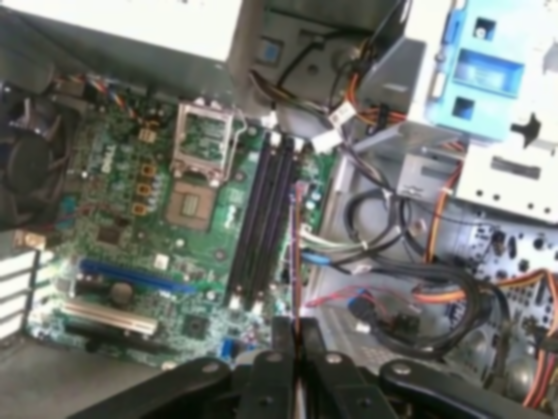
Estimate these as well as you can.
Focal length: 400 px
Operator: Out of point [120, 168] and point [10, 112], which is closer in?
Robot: Point [10, 112].
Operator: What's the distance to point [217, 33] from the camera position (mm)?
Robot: 217 mm.
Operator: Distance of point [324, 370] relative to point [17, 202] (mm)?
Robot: 248 mm.
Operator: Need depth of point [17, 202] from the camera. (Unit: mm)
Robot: 260 mm.
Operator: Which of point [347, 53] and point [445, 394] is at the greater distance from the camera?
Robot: Point [347, 53].
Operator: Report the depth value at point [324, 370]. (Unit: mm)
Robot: 107 mm.
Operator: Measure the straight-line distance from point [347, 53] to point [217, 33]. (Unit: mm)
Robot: 187 mm.
